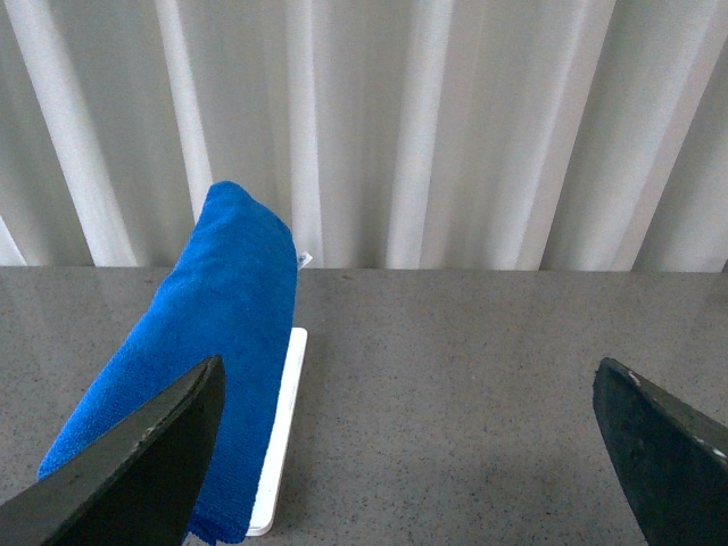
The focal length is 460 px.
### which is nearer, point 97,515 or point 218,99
point 97,515

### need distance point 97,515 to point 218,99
about 57.3 cm

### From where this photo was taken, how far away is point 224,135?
about 58.0 cm

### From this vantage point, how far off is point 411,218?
about 64.7 cm

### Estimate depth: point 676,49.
about 53.7 cm

